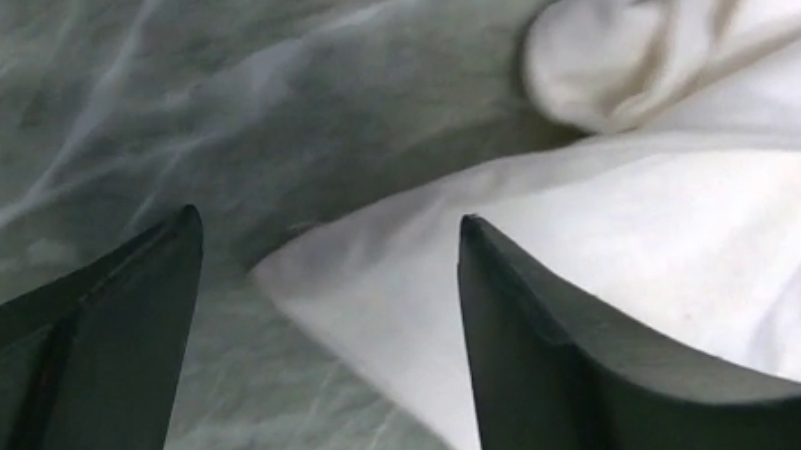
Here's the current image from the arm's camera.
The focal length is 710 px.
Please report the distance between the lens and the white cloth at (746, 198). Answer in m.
Close to 0.211 metres.
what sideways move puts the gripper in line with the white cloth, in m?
0.123 metres right.
